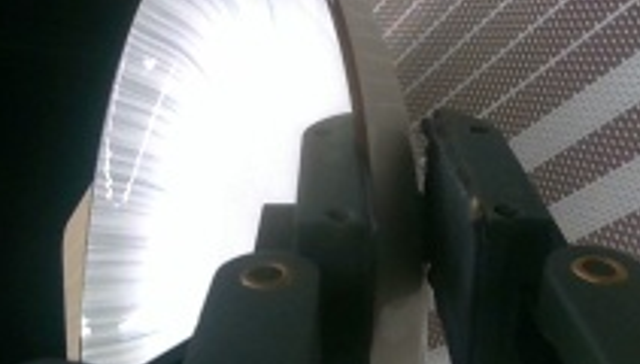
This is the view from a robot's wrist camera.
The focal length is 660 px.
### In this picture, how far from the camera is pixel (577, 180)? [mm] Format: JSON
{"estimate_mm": 174}

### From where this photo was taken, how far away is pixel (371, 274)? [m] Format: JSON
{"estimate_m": 0.077}

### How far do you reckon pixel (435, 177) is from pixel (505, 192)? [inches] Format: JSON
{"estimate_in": 0.6}

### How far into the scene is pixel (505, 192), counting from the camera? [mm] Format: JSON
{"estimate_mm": 79}

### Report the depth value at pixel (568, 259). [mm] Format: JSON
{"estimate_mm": 70}

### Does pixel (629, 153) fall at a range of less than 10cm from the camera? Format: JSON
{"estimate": false}

